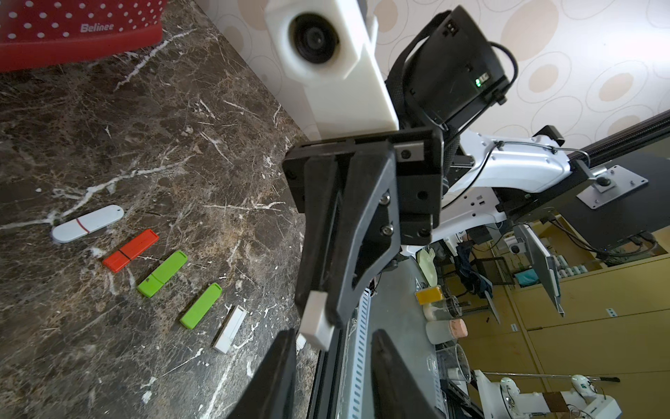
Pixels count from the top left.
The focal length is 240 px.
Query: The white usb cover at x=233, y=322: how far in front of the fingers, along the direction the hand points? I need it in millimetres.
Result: 161 millimetres
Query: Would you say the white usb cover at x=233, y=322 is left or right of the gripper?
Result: left
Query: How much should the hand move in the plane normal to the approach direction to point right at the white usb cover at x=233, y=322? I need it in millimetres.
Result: left by 135 millimetres, then down by 187 millimetres
